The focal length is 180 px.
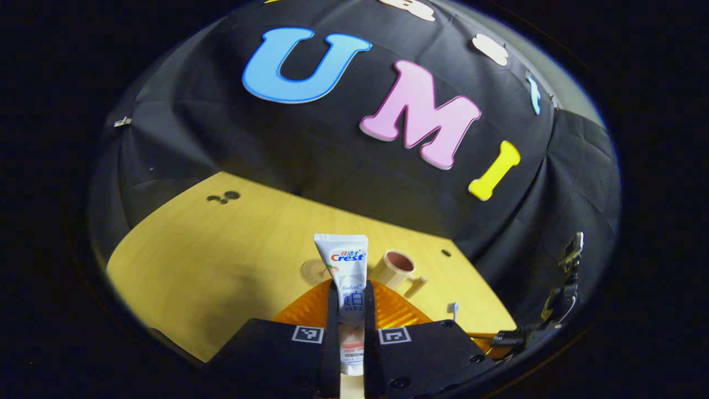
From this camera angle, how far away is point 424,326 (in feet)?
0.20

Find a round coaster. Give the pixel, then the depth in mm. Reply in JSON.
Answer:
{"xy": [310, 271], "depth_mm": 352}

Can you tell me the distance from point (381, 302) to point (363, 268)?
0.104 feet

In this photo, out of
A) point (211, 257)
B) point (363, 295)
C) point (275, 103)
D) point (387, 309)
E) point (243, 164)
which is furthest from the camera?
point (243, 164)

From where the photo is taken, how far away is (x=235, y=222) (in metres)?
0.37

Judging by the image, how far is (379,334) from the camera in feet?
0.20

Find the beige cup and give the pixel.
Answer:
(395, 268)

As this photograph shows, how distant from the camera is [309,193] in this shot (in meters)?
0.61

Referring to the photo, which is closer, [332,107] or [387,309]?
[387,309]

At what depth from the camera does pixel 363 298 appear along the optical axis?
11.2 centimetres

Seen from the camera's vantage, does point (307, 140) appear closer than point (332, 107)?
No

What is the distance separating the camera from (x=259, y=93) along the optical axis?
0.35m

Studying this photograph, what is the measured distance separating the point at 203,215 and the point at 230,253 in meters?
0.15

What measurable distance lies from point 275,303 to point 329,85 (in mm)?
569

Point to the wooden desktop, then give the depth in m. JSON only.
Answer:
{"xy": [220, 249], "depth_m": 0.282}

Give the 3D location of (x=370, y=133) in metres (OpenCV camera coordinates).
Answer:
(0.046, -0.213, 0.474)

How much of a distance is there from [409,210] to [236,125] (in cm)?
69.8

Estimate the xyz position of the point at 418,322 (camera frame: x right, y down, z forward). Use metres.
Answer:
(0.035, 0.076, 0.070)

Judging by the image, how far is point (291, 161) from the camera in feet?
1.72

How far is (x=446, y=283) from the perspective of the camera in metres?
0.45

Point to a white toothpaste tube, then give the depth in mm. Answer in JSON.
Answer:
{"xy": [347, 265], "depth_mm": 119}
